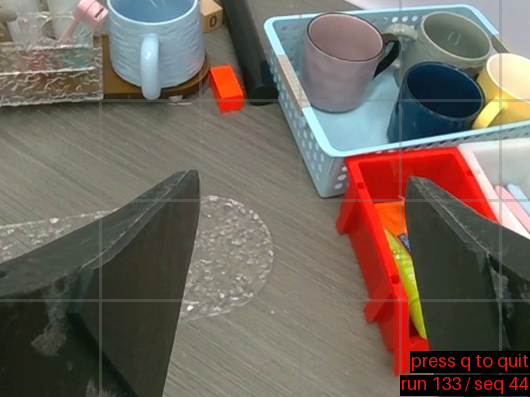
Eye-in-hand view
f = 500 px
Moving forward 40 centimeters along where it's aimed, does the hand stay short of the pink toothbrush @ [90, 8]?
Nope

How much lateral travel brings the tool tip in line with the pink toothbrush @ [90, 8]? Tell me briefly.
Maybe 16.8 centimeters left.

